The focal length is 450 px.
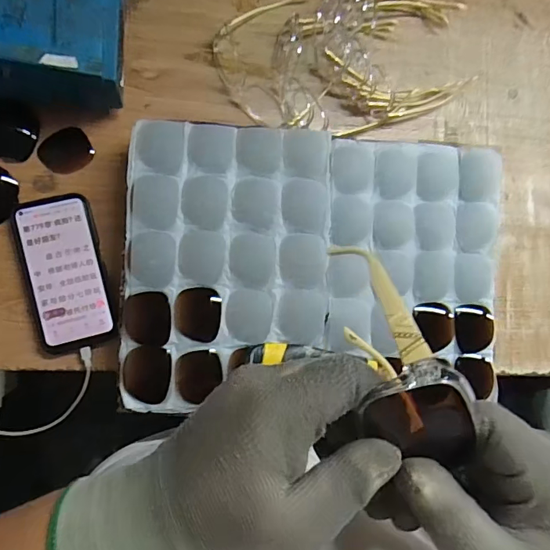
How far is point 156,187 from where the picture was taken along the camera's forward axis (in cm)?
46.7

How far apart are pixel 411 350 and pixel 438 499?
0.217 ft

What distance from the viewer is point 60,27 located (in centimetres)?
42.1

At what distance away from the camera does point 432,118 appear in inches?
23.28

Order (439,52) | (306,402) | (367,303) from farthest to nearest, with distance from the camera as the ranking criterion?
(439,52), (367,303), (306,402)

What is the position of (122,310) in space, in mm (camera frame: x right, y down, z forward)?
(-155, 36, 459)

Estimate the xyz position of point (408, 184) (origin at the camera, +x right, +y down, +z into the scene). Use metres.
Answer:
(0.153, -0.104, 0.515)

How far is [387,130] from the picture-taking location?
1.906 feet

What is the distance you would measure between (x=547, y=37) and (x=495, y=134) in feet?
0.54

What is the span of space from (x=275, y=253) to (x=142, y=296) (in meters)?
0.14

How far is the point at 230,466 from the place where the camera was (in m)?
0.18

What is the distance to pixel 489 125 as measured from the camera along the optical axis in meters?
0.61

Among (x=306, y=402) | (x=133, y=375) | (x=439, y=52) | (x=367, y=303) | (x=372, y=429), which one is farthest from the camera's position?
(x=439, y=52)

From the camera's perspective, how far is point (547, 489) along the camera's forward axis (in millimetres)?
196

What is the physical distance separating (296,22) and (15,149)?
1.170ft

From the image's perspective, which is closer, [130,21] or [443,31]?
[130,21]

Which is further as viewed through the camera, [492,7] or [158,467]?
[492,7]

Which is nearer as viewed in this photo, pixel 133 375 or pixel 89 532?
pixel 89 532

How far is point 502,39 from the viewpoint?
621 millimetres

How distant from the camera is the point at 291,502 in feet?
0.59

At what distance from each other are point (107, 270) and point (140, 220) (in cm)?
8.9

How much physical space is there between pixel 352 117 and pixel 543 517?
0.49 meters

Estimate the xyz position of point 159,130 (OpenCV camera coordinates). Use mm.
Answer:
(-120, -150, 470)
